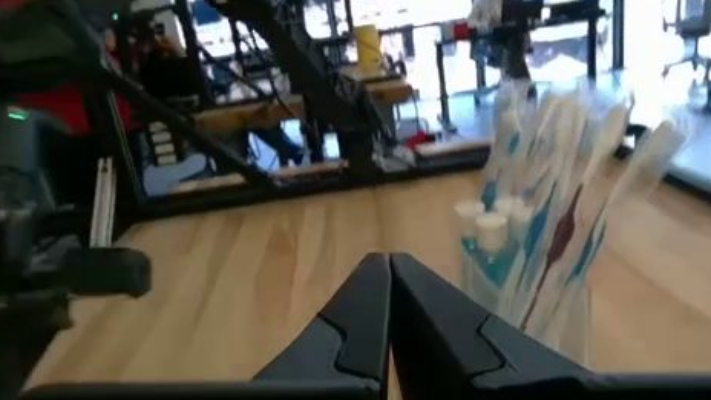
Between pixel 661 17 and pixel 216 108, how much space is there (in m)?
3.621

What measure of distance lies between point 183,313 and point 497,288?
11.93 inches

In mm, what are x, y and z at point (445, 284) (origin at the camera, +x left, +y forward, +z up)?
(-16, 89, -15)

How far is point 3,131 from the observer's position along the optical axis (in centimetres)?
28.8

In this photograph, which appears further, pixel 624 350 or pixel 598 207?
pixel 624 350

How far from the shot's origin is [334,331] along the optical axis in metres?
0.070

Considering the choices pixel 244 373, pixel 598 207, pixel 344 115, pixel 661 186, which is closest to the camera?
pixel 598 207

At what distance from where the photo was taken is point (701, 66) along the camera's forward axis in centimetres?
356.2

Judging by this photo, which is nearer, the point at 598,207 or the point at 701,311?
the point at 598,207

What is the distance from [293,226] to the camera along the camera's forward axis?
0.654 meters

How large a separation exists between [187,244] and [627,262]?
1.652 ft

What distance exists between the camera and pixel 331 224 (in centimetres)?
64.1

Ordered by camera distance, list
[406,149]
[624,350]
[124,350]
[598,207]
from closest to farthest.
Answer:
[598,207] → [624,350] → [124,350] → [406,149]

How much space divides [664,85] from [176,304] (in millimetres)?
4167

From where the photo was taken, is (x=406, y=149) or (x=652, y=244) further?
(x=406, y=149)

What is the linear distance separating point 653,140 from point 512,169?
0.345 ft

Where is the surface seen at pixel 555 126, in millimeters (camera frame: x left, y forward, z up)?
(-132, 328, 48)

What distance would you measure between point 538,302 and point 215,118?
5.096 ft

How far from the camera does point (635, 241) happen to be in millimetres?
484

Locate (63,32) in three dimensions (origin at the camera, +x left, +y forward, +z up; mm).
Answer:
(190, 317, 109)

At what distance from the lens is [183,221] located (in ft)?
2.401

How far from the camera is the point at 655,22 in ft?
12.487

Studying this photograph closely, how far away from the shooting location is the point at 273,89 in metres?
1.891
